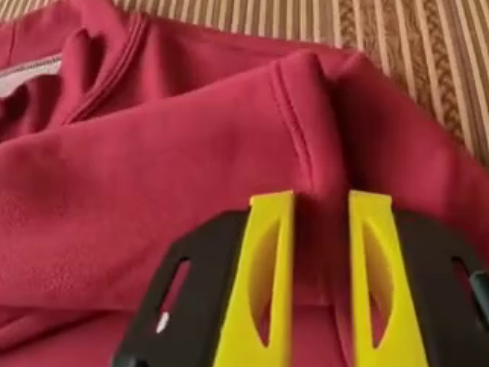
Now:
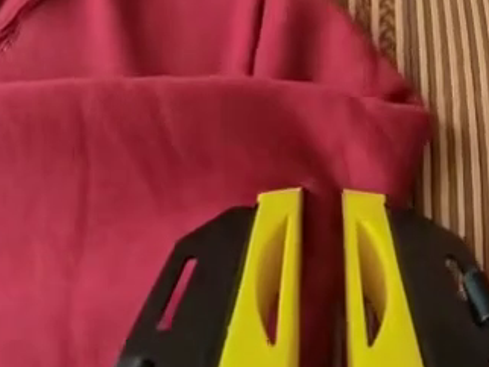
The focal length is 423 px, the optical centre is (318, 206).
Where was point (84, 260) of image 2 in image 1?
out of view
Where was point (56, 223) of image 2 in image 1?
hidden
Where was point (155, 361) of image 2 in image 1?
on the gripper
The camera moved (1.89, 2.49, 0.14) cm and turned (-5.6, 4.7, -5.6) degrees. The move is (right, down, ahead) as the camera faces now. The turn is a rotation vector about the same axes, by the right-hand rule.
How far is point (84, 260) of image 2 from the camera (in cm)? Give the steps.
In image 1: out of view, so can't triangulate
Depth by eye: about 13.6 cm
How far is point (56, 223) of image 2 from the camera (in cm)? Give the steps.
In image 1: hidden, so can't triangulate
Depth by eye: about 13.6 cm
